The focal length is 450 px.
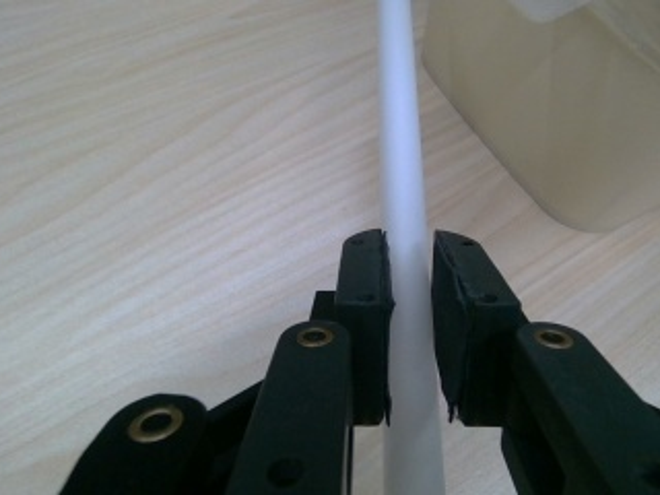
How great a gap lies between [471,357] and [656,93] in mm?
108

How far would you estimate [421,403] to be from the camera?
0.296 ft

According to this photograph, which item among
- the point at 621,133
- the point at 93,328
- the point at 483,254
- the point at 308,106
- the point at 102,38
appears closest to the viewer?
the point at 483,254

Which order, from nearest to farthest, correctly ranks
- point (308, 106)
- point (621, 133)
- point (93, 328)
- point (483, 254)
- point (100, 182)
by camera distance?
point (483, 254), point (621, 133), point (93, 328), point (100, 182), point (308, 106)

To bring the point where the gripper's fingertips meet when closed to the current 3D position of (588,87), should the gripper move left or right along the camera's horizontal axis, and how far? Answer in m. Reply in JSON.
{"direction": "right", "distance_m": 0.067}

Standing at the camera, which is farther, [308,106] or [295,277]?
[308,106]

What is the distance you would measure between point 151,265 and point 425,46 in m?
0.17

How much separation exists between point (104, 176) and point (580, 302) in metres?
0.21

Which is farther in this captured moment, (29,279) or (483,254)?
(29,279)

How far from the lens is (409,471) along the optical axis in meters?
0.09

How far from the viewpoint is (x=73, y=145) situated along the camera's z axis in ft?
0.69

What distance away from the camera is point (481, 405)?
7.9 cm

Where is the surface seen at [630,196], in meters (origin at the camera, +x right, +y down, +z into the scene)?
(0.116, -0.020, 0.162)

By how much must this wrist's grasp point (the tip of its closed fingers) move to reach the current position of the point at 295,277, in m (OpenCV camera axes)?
(-0.033, 0.004, 0.068)

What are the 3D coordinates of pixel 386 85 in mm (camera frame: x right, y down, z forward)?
(19, -54, 148)

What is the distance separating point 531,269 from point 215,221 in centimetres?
13.3

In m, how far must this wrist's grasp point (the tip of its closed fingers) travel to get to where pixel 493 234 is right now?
0.09

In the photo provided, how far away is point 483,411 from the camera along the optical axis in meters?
0.08

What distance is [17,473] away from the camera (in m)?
0.15

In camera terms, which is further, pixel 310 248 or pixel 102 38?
pixel 102 38

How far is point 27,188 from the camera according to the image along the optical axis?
0.658 feet

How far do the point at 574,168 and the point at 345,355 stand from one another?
0.14 meters

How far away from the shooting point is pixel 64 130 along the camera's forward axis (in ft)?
0.71

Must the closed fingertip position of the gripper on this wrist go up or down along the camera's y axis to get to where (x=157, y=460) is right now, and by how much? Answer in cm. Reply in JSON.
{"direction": "down", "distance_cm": 1.8}

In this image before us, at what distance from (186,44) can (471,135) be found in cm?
15.6

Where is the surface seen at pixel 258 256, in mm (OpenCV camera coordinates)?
(-28, 4, 184)

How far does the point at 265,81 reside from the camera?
23.0 centimetres
